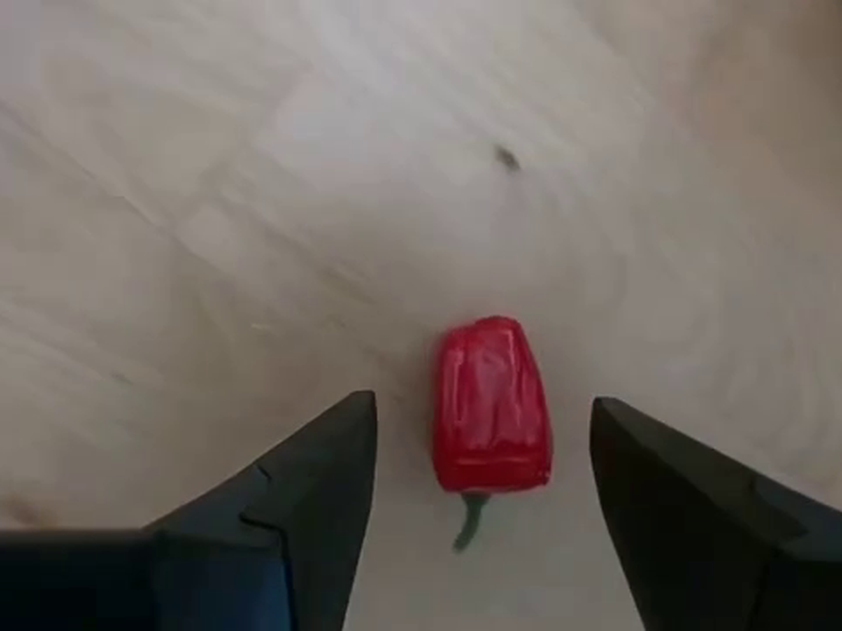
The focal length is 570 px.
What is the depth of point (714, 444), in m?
0.144
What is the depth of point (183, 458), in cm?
12.7
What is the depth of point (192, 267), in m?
0.122
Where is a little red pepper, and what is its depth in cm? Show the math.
Location: (493, 419)
Endpoints: (433, 441), (548, 418)
Size in the image = √((548 − 433)² + (441 − 418)²) = 117 px
Physical size ≈ 2.4 cm
Depth = focal length × physical size / size in the image = 570 × 2.4 / 117 = 11.7 cm
